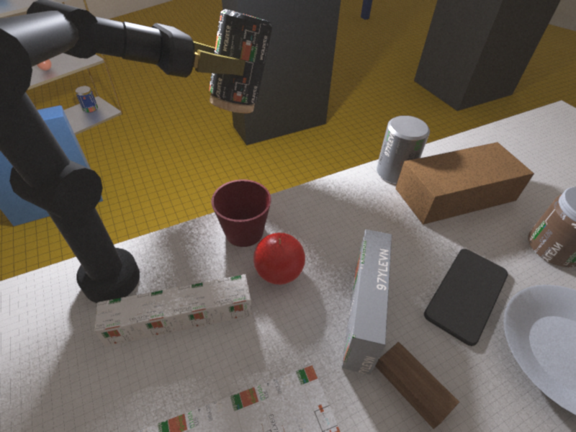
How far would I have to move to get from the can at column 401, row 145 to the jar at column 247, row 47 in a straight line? My estimate is 0.307 m.
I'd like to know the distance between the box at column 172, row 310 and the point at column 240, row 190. It's about 0.222 m.
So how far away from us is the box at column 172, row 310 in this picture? I'd say 0.484 m.
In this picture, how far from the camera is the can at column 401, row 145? 0.661 m from the camera.
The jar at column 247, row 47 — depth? 0.596 m or so.
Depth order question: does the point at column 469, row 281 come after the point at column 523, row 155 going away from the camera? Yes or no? no
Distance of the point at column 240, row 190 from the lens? 0.617 m.
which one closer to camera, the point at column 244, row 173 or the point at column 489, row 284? It looks like the point at column 489, row 284 is nearer.
